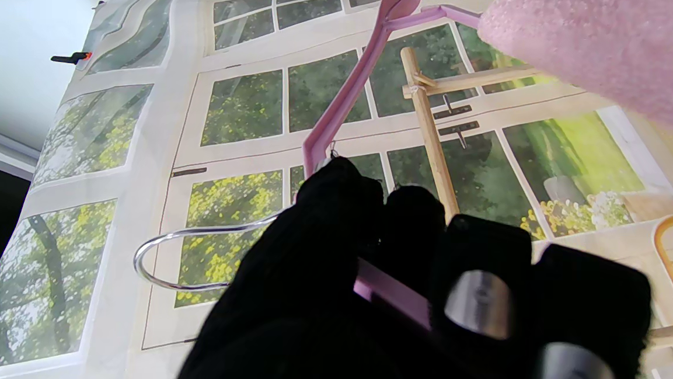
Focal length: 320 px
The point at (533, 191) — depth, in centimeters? Around 51.6 cm.
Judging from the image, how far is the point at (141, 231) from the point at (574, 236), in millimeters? About 705 mm, straight-line.
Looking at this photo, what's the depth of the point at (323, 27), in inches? Depth: 30.3 in.
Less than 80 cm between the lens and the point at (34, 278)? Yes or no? yes
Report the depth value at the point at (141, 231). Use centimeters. Around 55.7 cm.
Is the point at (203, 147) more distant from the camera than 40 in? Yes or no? no
